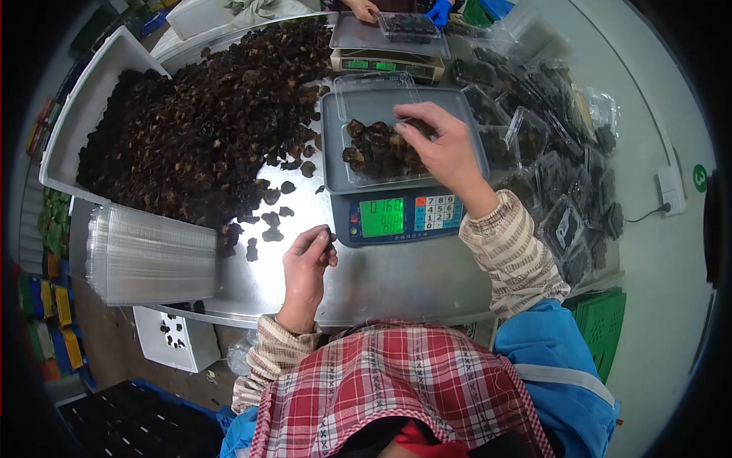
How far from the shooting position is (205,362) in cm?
95.4

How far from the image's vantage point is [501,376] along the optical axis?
15.7 centimetres

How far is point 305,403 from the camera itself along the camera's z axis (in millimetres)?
182

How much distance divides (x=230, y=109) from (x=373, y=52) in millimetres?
432

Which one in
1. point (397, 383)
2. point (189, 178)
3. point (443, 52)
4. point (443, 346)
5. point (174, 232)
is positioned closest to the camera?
point (397, 383)

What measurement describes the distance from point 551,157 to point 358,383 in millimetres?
718

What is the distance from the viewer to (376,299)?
0.52 m

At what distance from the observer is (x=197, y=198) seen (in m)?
0.46

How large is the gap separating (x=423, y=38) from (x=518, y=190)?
0.52m

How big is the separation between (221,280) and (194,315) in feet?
0.43

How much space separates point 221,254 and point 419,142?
1.781ft

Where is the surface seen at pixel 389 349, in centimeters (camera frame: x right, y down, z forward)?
(3.0, 14.2, 25.2)

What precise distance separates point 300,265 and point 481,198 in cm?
25.6

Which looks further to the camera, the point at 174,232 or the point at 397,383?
the point at 174,232

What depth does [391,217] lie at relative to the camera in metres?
0.49

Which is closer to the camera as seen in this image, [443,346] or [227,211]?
[443,346]

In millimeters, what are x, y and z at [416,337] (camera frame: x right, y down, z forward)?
(65, 135, 268)

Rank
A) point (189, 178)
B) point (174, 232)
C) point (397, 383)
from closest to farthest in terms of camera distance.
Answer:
point (397, 383) < point (174, 232) < point (189, 178)

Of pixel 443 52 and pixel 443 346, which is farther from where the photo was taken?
pixel 443 52

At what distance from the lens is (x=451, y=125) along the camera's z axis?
23.0 centimetres

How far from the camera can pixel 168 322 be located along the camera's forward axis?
3.655 feet

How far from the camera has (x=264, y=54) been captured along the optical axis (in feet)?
1.73

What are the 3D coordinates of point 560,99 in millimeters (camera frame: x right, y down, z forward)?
(665, -443, 491)
